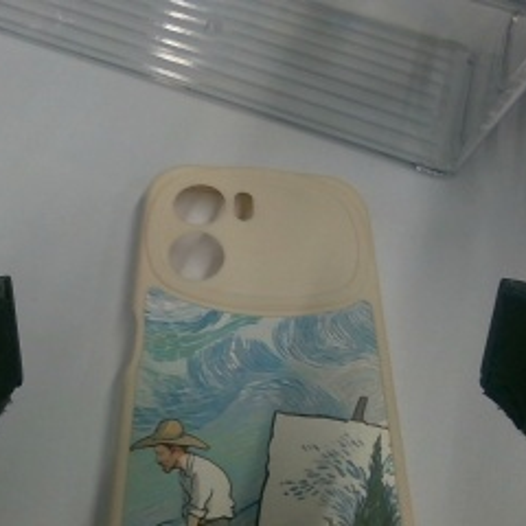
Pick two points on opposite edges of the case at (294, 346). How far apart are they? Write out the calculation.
Actual span ≈ 7.8 cm
Endpoints: (134, 346), (386, 346)
Span in the image = 386 - 134 = 252 px
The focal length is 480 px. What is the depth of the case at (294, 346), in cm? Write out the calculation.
Distance from the camera = focal length · actual span / span in the image = 480 · 7.8 / 252 = 14.9 cm
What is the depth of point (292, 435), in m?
0.133
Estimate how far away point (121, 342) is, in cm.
15.6
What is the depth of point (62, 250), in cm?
17.1
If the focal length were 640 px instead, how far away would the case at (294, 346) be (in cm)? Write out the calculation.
Distance from the camera = focal length · actual span / span in the image = 640 · 7.8 / 252 = 19.8 cm
